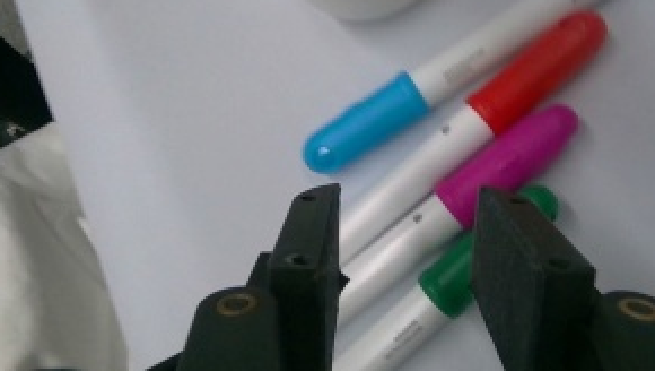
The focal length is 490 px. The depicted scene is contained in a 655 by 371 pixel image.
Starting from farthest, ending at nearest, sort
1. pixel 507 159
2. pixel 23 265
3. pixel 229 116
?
pixel 23 265
pixel 229 116
pixel 507 159

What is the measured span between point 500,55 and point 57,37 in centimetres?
23.9

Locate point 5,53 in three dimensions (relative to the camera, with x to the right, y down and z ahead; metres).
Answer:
(-0.301, -0.124, 0.479)

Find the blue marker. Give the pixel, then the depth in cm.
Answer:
[491,41], 15.8 cm

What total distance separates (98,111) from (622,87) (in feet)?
0.754

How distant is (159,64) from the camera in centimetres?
23.9

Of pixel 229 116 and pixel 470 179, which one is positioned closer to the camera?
pixel 470 179

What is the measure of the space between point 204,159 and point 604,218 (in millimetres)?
155

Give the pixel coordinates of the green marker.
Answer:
(446, 281)

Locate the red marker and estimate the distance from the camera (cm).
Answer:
(522,75), 15.0 cm

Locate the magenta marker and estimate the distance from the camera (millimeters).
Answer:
(507, 157), 147 millimeters

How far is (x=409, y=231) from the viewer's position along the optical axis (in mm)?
156

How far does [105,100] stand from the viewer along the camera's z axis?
0.820 feet

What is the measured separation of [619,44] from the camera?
0.497 feet

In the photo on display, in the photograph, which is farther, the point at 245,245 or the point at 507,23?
the point at 245,245

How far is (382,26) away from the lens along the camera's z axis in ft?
0.623

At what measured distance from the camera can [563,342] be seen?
7.0cm

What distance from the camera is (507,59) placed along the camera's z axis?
15.9 centimetres

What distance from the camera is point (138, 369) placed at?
0.206 meters

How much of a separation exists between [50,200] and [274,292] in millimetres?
336

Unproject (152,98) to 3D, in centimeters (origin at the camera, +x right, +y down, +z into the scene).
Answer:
(-8.2, -4.1, 23.6)
